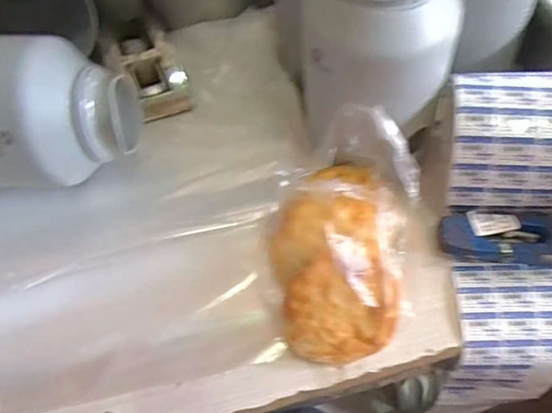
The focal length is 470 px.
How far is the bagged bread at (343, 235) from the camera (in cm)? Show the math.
Edges: (355, 104), (326, 364)
Physical size ≈ 22.3 cm
Apparent size = √((355 − 326)² + (364 − 104)²) = 262 px
Distance from the camera = focal length × physical size / apparent size = 470 × 22.3 / 262 = 40.0 cm
